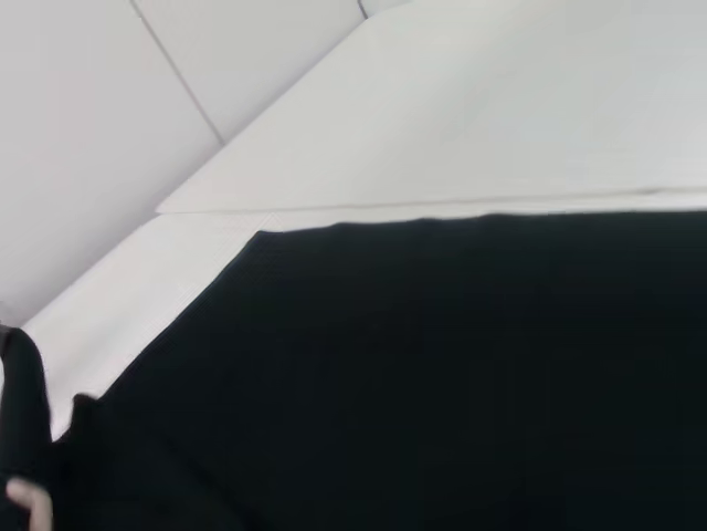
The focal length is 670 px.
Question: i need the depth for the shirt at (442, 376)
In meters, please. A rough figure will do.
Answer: 0.41

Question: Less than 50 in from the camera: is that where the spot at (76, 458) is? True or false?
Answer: True

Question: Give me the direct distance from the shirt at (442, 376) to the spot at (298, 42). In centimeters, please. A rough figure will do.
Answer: 89

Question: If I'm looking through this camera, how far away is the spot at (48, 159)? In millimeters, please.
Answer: 907

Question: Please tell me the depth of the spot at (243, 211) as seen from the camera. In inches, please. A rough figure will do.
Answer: 32

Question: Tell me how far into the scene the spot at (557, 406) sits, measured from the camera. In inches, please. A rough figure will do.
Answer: 14

